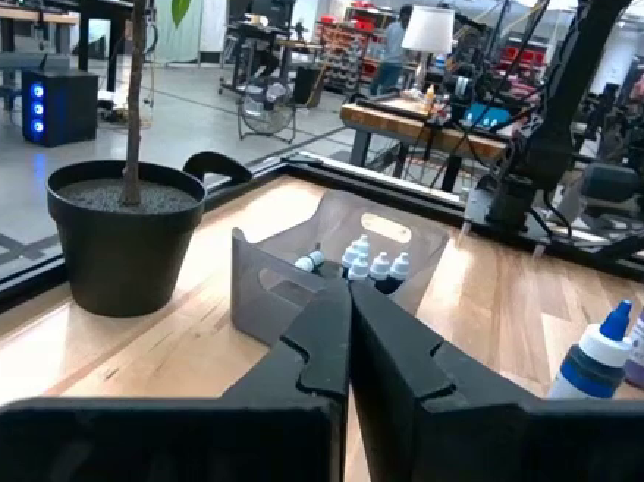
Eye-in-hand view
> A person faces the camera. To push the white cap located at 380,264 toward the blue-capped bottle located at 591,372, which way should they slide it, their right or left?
left
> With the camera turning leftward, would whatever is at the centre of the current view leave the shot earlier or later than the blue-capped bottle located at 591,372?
later
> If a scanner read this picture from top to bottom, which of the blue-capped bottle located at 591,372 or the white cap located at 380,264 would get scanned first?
the white cap
